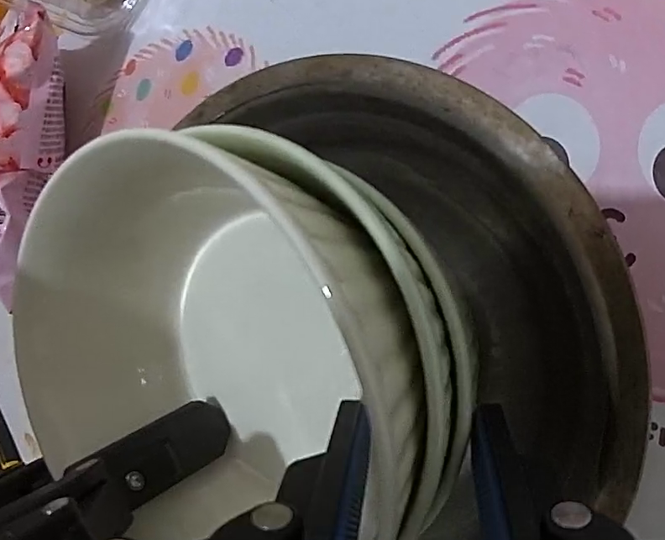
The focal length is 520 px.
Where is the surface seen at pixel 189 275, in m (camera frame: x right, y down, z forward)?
(-0.043, 0.002, 0.152)

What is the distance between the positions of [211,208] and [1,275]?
18.3 centimetres

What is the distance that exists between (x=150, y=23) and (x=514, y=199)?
0.245 m

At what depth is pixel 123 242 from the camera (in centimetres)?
13.4

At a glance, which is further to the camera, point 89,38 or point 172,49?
point 89,38

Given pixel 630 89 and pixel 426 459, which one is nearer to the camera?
pixel 426 459

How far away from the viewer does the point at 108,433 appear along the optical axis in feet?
0.475

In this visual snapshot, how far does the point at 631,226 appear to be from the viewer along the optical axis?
0.464 ft

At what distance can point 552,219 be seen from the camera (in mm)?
105

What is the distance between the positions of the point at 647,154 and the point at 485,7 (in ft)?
0.262

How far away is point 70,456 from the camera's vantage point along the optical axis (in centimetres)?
13.4

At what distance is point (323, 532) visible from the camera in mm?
75

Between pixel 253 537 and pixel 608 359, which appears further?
pixel 608 359

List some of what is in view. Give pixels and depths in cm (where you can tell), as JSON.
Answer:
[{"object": "white bowl", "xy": [169, 297], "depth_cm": 15.2}, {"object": "green plate", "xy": [430, 316]}]

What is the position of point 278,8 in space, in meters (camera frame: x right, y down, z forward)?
(-0.028, -0.119, 0.215)

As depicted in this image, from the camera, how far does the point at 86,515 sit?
0.104 metres

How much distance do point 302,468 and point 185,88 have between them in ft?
0.681

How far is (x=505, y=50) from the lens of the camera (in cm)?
16.3
